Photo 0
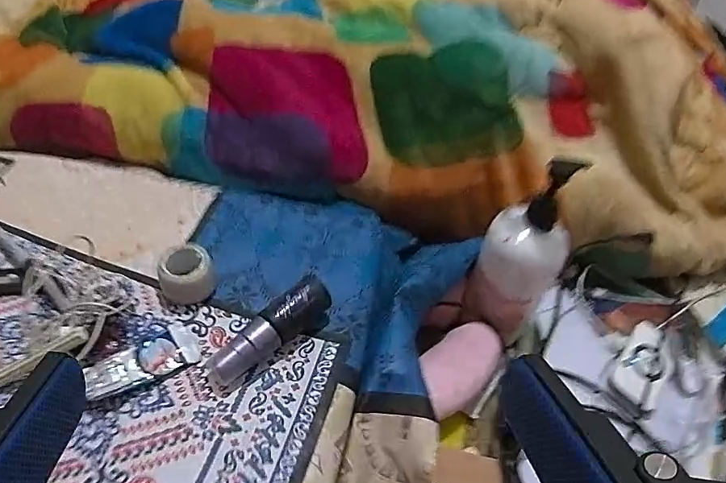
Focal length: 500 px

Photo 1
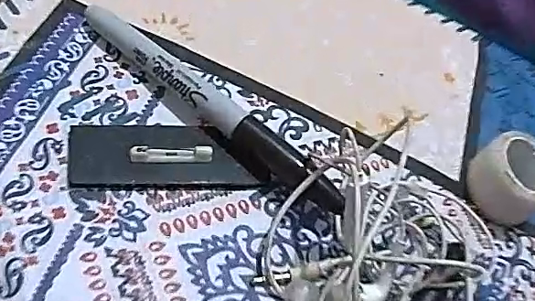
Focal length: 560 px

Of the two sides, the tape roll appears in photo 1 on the right.
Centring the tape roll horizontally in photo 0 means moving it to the right.
